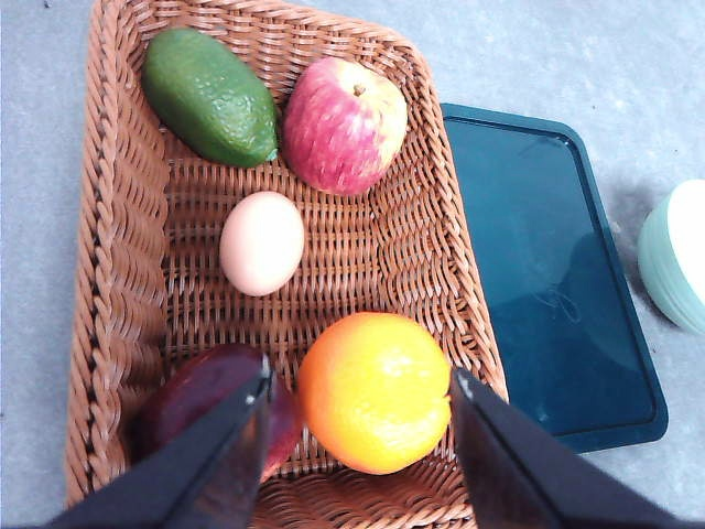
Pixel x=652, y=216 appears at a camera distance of 42 centimetres.
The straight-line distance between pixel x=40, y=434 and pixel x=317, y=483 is 13 centimetres.
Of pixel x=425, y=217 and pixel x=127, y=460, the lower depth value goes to pixel x=127, y=460.
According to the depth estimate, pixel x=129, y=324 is 22 centimetres from the camera.
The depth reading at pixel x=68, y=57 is 30 centimetres.
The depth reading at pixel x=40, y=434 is 23 centimetres.
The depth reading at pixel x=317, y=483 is 25 centimetres.
